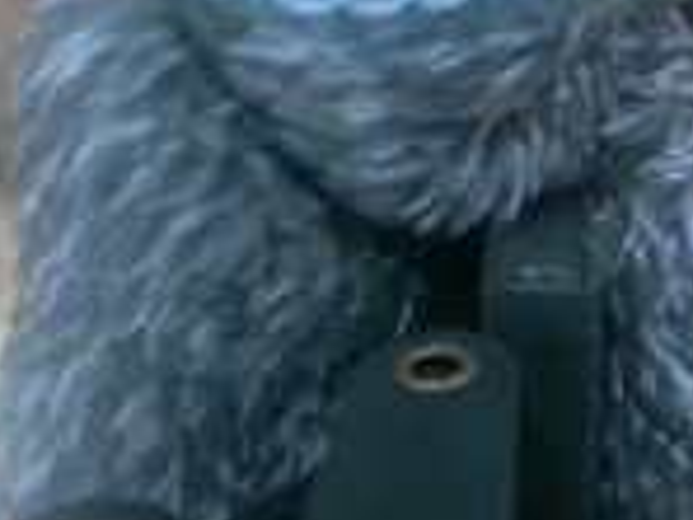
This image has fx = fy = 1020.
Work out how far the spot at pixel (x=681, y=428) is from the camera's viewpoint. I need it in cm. roughly 7.7 cm
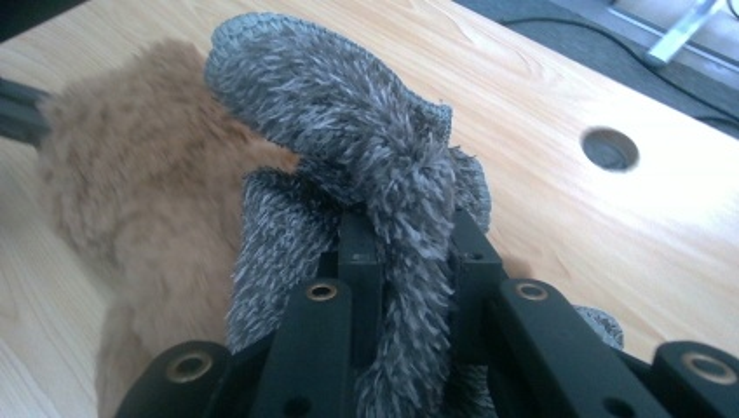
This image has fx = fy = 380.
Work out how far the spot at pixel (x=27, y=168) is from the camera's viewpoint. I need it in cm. roughly 32.4 cm
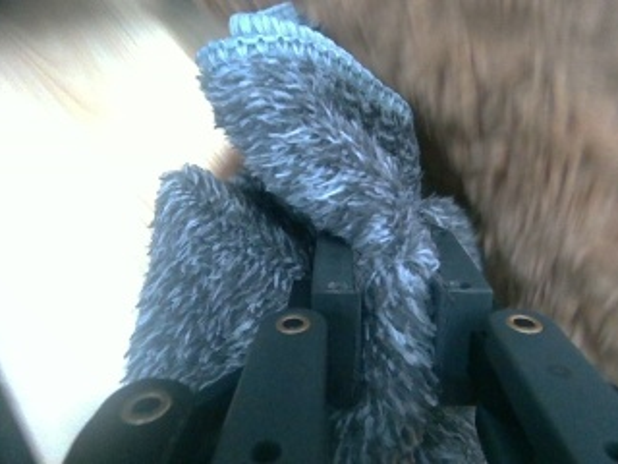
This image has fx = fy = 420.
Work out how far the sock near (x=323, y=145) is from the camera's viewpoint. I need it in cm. roughly 9.5 cm
